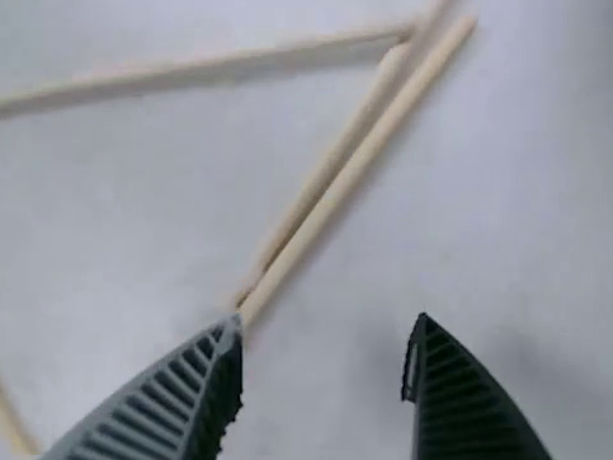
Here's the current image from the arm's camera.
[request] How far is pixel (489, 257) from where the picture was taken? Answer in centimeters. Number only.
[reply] 15.7
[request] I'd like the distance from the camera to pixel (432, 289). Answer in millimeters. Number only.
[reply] 162
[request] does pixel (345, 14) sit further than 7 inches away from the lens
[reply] no
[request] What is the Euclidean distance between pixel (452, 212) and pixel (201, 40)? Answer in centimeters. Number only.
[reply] 7.8
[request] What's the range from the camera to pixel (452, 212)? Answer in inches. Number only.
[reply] 6.1
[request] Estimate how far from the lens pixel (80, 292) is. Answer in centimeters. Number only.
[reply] 17.2
